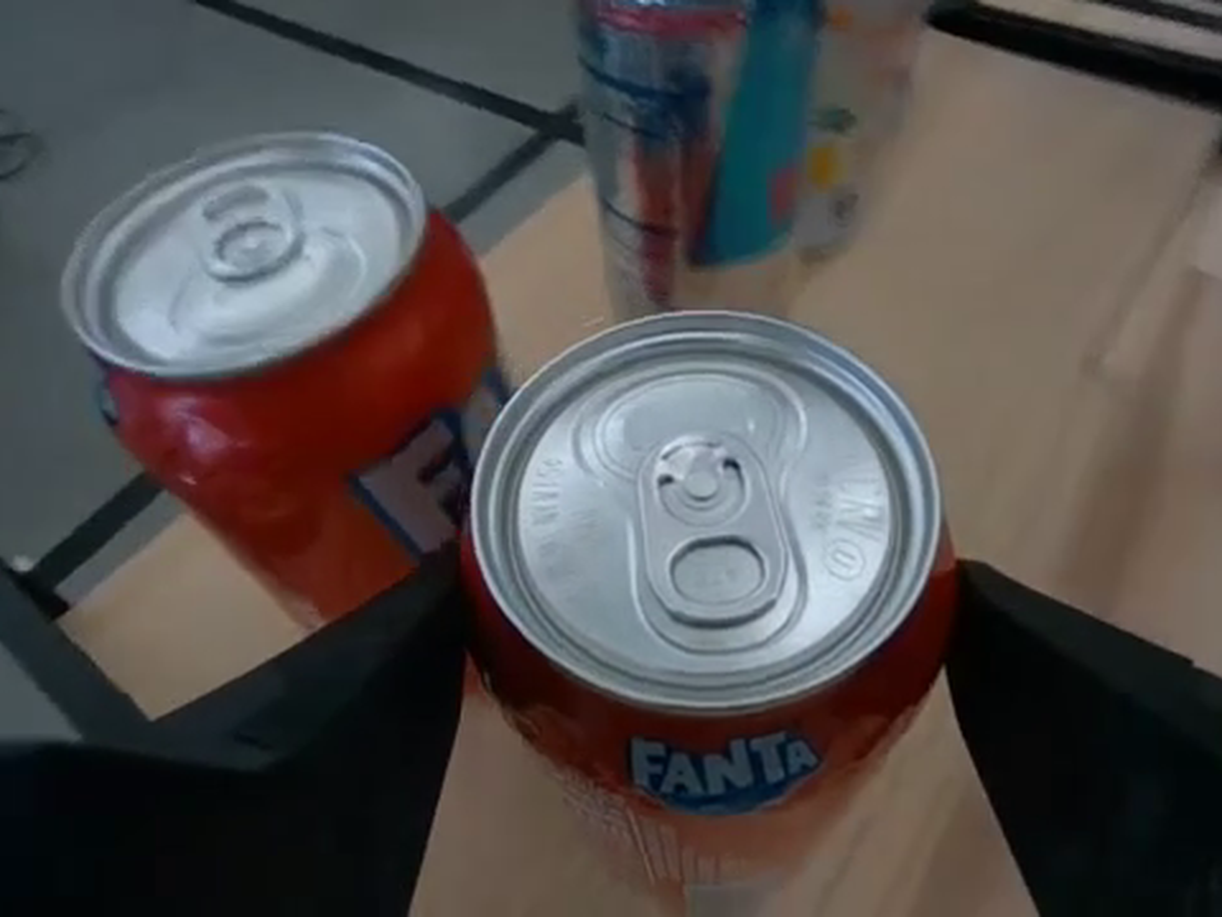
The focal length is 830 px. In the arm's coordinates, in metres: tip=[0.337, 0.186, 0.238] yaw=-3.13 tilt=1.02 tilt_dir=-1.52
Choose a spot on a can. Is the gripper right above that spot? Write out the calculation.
Can: pixel (703, 520)
Spot straight below the gripper: (725, 610)
Offset right in the picture ≈ -0.002 m
Offset up in the picture ≈ 0.000 m
Picture right, in the arm's axes = (cos(yaw), sin(yaw)) = (cos(-3.13), sin(-3.13)) = (-1.000, -0.012)
Picture up, in the arm's axes = (-sin(yaw), cos(yaw)) = (0.012, -1.000)
Move = offset right × picture right + offset up × picture up = -0.002 × (-1.000, -0.012) + 0.000 × (0.012, -1.000) = (0.002, 0.000) m
Goal = tip + move = (0.337, 0.186) + (0.002, 0.000) = (0.339, 0.186) m
Distance to move = √(0.002² + 0.000²) = 0.002 m
Lined up (within 0.02 m)? 0.002 < 0.02, so yes
